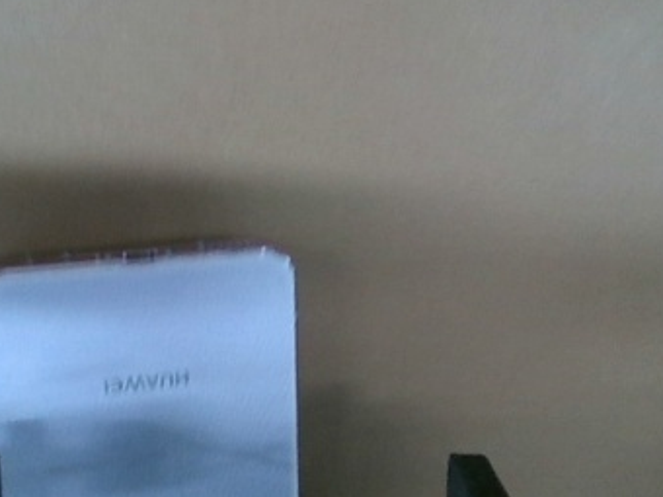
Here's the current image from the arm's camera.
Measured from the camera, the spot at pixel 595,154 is 23.5 cm away.
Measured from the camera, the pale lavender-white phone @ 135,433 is 16.5 cm away.
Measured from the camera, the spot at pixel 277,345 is 17.5 cm away.
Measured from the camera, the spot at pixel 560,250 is 23.8 cm away.
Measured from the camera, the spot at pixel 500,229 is 22.8 cm away.
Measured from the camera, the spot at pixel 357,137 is 20.3 cm away.
